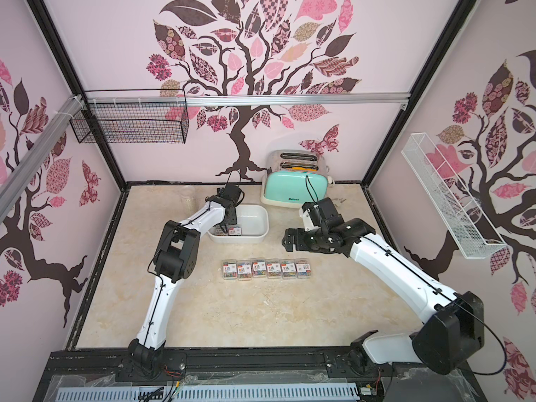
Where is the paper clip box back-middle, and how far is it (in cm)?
(289, 266), 93.2 cm
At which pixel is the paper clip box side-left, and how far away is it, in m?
(245, 267), 0.930 m
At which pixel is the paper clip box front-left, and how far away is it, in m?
(229, 267), 0.930 m
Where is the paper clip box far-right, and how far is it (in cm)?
(258, 265), 93.5 cm
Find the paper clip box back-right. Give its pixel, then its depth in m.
(274, 266), 0.932 m
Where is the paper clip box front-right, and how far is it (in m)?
(303, 270), 0.928 m
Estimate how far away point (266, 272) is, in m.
0.927
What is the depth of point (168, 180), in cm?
127.5
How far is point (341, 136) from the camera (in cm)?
109.1
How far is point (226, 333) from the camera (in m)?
0.815
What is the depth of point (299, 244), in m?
0.725
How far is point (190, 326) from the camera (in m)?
0.842
